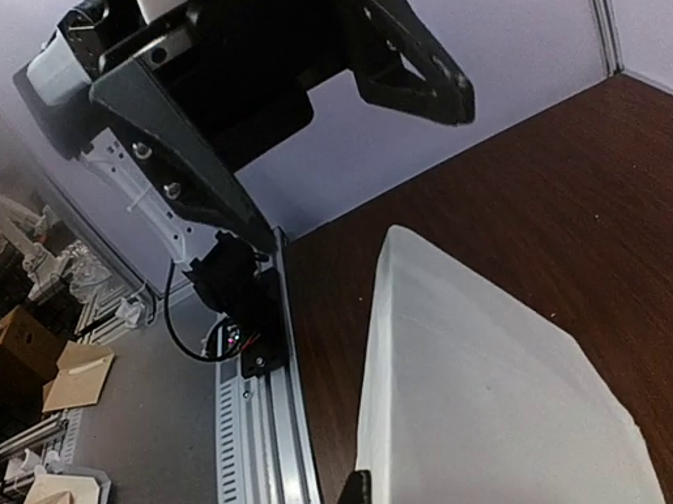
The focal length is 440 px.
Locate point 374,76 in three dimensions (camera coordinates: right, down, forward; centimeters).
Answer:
(1.4, -6.9, 16.5)

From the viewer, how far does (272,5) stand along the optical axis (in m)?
0.145

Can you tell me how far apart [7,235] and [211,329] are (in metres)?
0.921

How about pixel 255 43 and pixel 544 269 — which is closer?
pixel 255 43

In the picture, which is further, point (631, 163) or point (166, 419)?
point (166, 419)

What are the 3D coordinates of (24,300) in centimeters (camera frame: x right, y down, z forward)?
(-243.9, 37.5, 285.8)

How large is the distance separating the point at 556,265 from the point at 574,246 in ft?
0.116

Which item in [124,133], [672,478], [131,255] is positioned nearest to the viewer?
[124,133]

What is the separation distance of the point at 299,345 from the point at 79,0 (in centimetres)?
59.6

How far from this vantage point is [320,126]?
0.690 meters

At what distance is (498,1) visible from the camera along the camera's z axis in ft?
2.021

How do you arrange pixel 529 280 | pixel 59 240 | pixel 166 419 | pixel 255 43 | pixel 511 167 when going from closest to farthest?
pixel 255 43 < pixel 529 280 < pixel 166 419 < pixel 511 167 < pixel 59 240

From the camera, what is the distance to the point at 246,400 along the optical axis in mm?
533

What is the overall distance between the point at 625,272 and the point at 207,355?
1.851 feet

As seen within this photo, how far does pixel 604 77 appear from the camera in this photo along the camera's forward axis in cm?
71.8

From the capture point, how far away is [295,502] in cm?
39.8

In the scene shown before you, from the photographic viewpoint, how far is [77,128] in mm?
413

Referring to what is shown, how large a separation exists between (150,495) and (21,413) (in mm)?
2778

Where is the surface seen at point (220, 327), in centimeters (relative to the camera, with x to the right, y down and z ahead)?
(-18.0, 11.5, 66.4)

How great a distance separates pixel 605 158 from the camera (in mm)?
528

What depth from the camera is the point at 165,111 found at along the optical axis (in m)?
0.117

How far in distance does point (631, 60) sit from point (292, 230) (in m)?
0.714

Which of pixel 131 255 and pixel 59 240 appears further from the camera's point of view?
pixel 59 240
